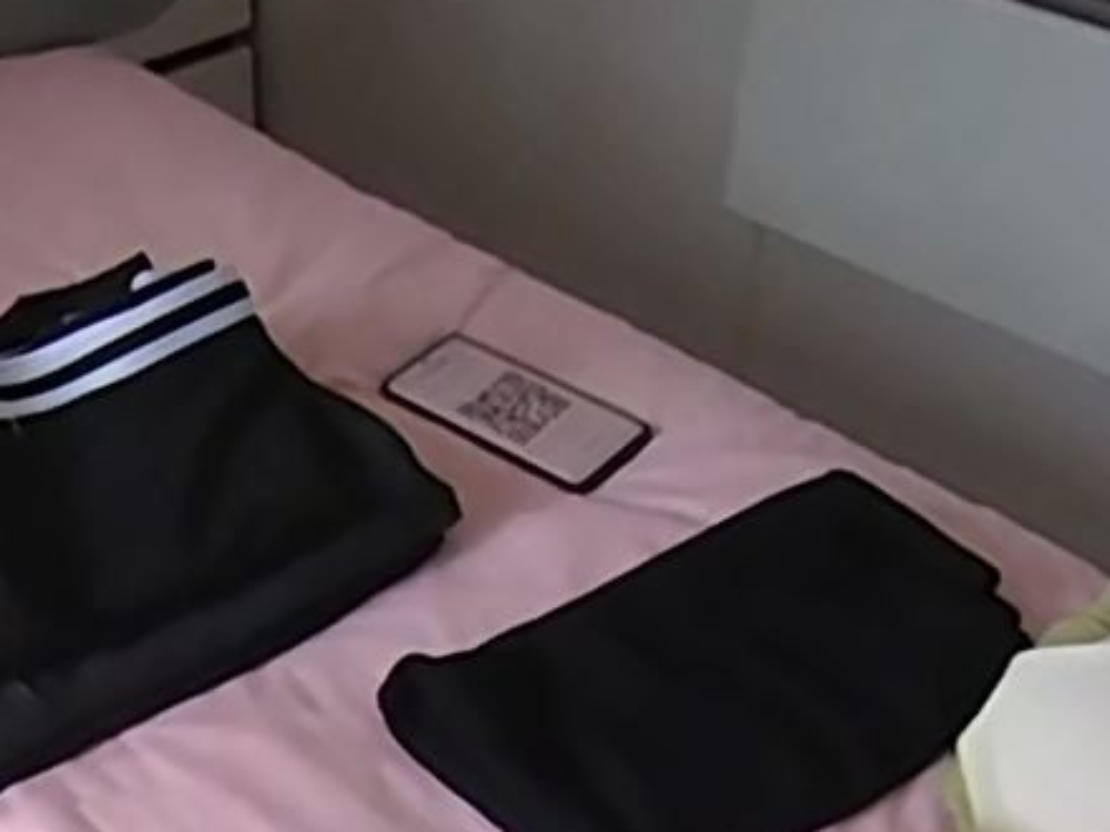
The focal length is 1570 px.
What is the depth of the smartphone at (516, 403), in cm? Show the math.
Opposite edges: (411, 359), (624, 465)
Actual size across the view ≈ 15.0 cm
Size in pixels = √((624 - 411)² + (465 - 359)²) = 238 px
Distance = focal length × actual size / size in pixels = 1570 × 15.0 / 238 = 98.9 cm
